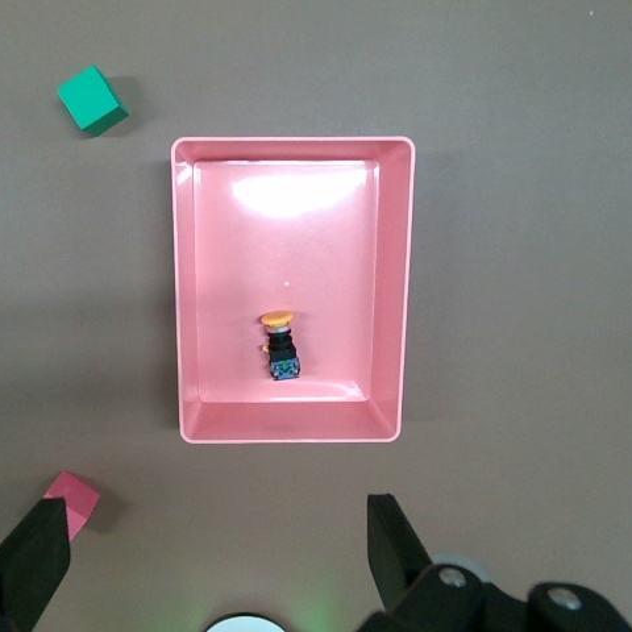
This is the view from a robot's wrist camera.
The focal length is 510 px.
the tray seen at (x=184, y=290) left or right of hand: left
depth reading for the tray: 574 millimeters
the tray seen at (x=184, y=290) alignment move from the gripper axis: left 60 millimeters, up 43 millimeters
